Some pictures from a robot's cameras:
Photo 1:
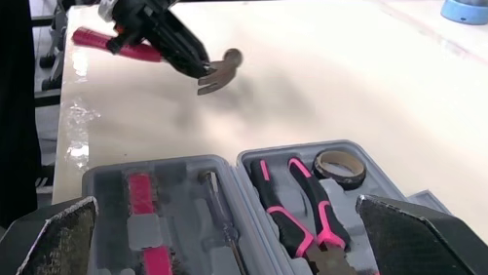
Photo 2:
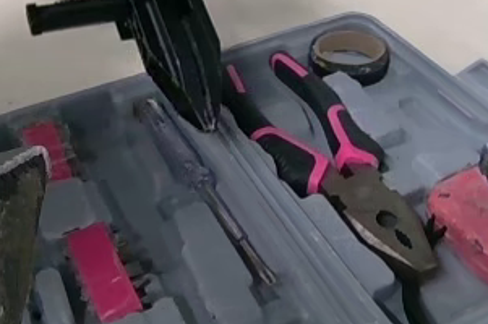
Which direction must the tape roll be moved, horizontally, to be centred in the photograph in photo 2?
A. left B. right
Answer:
A
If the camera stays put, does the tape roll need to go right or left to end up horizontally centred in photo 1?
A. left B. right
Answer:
A
